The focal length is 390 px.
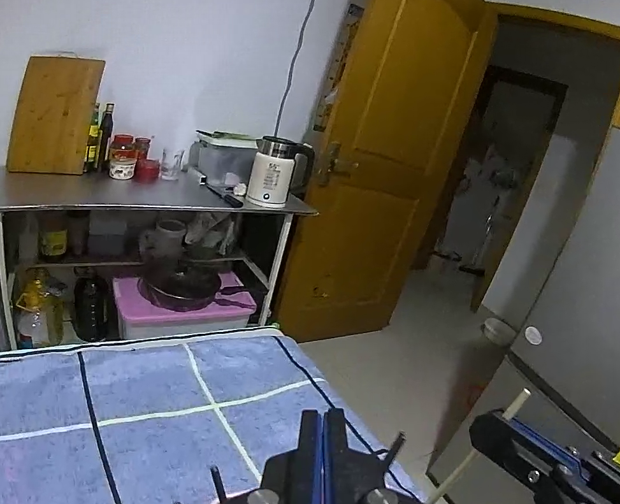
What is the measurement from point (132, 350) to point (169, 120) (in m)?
1.189

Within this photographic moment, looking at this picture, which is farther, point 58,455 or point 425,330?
point 425,330

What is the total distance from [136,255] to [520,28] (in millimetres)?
3269

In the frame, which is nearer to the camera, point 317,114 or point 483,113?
point 317,114

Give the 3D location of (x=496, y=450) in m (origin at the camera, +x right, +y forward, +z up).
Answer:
(0.081, 0.139, -0.082)

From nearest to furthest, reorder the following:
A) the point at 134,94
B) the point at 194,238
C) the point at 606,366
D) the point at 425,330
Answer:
the point at 606,366 → the point at 134,94 → the point at 194,238 → the point at 425,330

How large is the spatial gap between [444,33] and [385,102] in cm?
47.6

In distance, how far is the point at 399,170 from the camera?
5.759 ft

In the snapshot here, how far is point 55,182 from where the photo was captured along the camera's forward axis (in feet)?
3.656

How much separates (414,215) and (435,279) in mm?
1643

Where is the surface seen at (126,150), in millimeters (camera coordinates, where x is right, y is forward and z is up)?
(-688, 1345, 409)

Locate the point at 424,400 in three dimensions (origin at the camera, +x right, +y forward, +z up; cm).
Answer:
(55.5, 174.2, -70.5)

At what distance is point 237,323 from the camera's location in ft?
4.896

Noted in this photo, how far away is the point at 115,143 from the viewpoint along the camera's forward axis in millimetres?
1329

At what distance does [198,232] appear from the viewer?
5.050 ft

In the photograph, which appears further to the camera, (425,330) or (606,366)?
(425,330)

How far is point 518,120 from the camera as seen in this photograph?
300.9 centimetres

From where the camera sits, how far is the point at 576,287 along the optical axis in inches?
35.92

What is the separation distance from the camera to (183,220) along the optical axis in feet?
5.238

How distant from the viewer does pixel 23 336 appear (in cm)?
113.9

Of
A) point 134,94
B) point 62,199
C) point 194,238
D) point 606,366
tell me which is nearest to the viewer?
point 606,366

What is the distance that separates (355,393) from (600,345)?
1.094 m

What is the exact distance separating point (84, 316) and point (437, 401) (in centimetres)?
167.8
